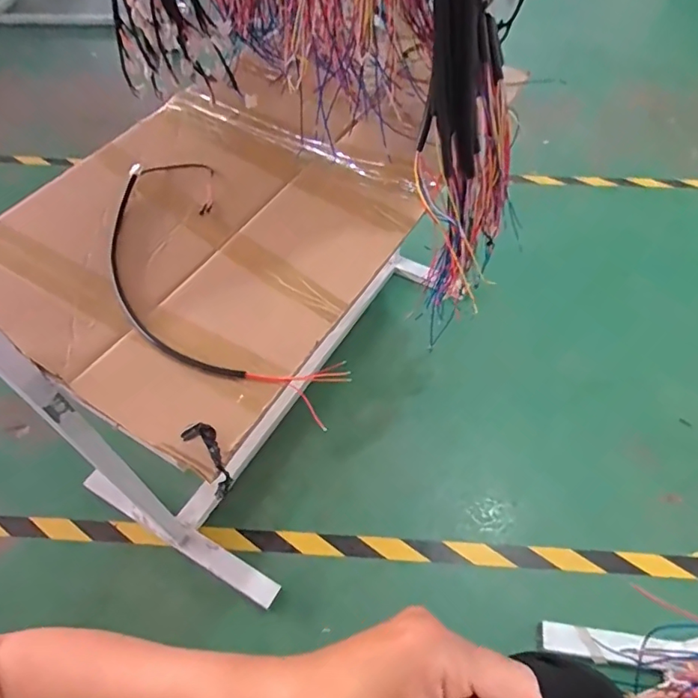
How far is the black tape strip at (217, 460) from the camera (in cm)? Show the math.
Endpoints: (191, 425), (229, 489)
Actual size ≈ 7.5 cm
Size in the image = sqrt((229 - 191)^2 + (489 - 425)^2) = 74 px
Focal length ≈ 510 px
Distance = focal length * actual size / size in the image = 510 * 7.5 / 74 = 51.7 cm
